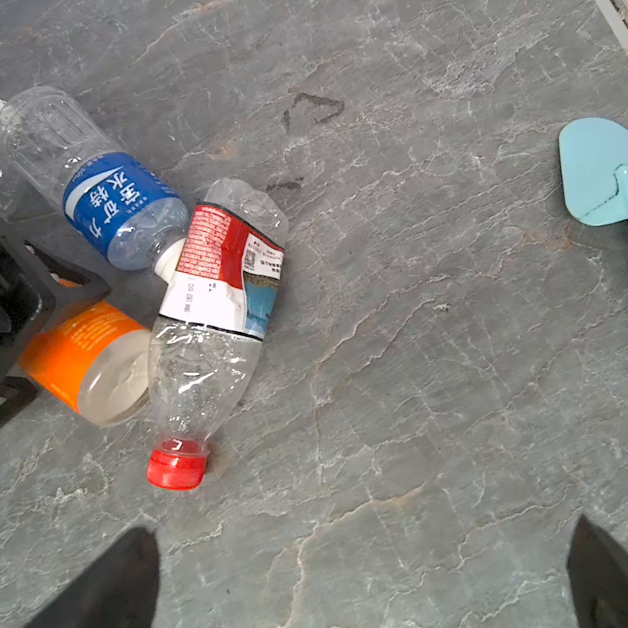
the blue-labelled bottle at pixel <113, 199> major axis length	5.5 in
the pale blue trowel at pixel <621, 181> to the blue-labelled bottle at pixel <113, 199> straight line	12.3 in
